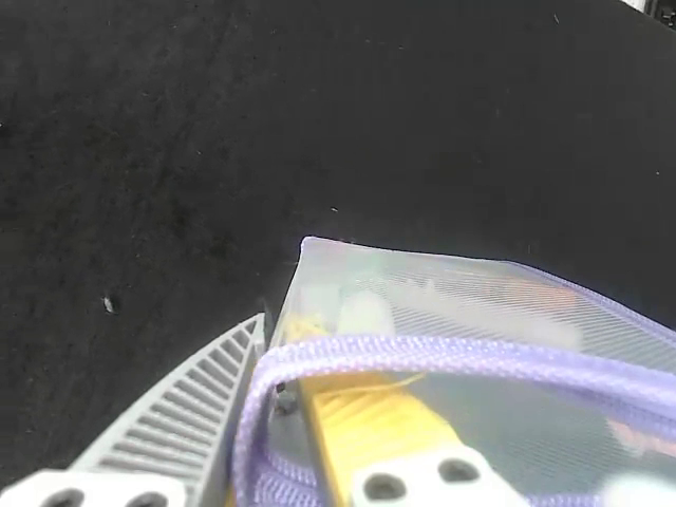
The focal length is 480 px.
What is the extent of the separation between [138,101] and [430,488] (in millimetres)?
258

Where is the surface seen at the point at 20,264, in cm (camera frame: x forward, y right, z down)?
(25.4, -16.1, 1.0)

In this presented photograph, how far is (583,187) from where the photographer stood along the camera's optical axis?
0.316 m

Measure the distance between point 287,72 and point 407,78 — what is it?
0.241 feet

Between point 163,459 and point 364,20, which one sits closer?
point 163,459

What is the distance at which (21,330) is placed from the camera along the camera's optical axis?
9.99 inches

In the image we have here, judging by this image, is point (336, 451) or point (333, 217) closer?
point (336, 451)

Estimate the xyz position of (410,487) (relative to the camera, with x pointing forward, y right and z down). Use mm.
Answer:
(70, 12, 35)

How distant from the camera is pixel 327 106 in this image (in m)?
0.287

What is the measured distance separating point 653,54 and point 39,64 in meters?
0.386

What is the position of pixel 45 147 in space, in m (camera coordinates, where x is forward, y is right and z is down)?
(0.258, -0.150, -0.053)

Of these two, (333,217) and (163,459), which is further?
(333,217)

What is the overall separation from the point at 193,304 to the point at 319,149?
116 millimetres

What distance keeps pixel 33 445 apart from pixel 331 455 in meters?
0.240

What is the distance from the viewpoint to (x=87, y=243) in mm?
260

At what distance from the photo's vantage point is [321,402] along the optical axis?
0.097 metres

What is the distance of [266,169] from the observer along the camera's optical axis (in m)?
0.279

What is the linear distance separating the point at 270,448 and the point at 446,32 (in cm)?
28.1

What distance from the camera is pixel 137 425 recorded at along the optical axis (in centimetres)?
8.7

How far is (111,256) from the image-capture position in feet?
0.861

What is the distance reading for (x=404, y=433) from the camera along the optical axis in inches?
3.39
